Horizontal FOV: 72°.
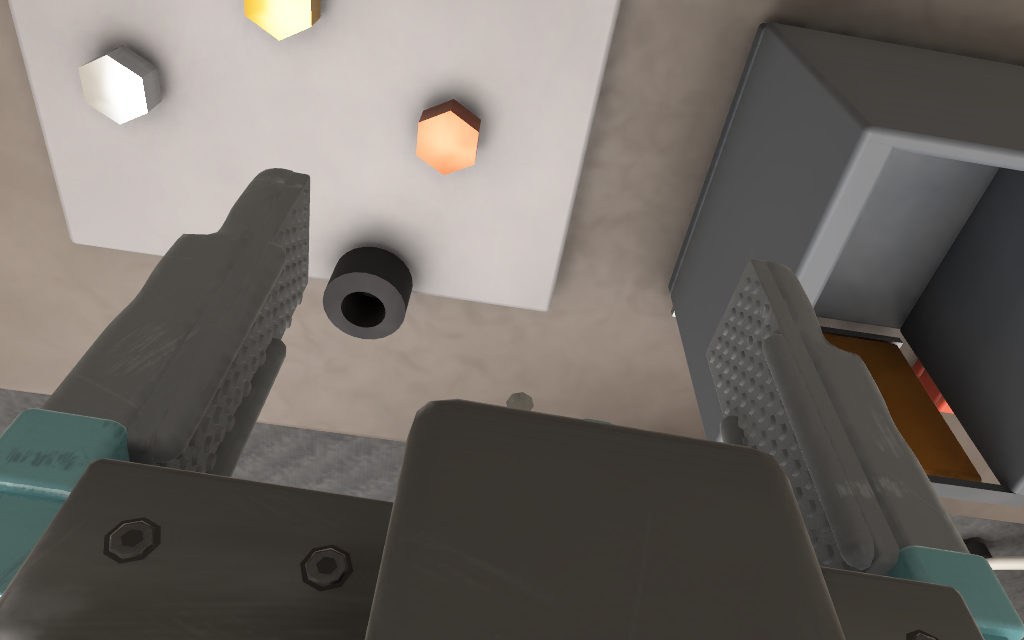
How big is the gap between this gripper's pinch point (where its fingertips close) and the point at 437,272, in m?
0.311

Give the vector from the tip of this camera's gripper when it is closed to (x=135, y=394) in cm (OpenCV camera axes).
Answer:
(-5.1, 2.1, -6.8)

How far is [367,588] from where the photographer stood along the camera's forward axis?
2.58 inches

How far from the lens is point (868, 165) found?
267mm

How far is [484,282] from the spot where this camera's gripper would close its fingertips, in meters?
0.311

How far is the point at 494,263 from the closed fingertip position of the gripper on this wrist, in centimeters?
30.2

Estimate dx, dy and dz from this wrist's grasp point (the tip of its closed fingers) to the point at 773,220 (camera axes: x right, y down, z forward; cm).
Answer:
(12.0, -3.5, 17.2)

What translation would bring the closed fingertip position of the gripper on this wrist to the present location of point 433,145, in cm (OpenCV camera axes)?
(-4.6, -8.5, 23.0)

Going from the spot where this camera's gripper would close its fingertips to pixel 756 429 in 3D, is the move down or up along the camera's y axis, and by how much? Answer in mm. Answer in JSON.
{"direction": "down", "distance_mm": 32}

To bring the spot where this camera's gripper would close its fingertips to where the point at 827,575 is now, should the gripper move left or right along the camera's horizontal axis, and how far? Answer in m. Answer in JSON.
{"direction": "right", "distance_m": 0.032}

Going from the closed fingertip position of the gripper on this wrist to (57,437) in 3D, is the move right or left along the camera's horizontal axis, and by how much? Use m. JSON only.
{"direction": "left", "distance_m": 0.055}

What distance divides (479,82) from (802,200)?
0.184 meters

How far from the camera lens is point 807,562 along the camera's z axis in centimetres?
5.0

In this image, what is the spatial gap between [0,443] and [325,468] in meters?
1.748

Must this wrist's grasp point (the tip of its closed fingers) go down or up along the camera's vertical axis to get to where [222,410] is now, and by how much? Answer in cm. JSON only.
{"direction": "down", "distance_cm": 2.5}

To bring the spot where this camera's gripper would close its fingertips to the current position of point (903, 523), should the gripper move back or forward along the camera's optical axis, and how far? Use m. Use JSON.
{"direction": "back", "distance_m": 0.060}

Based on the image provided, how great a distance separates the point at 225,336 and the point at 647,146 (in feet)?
1.214

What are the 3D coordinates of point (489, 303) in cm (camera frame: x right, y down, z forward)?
(-1.5, -1.1, 47.9)

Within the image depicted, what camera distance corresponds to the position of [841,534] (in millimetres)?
99

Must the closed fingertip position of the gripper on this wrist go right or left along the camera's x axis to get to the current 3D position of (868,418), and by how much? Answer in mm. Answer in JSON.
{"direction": "right", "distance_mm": 56}
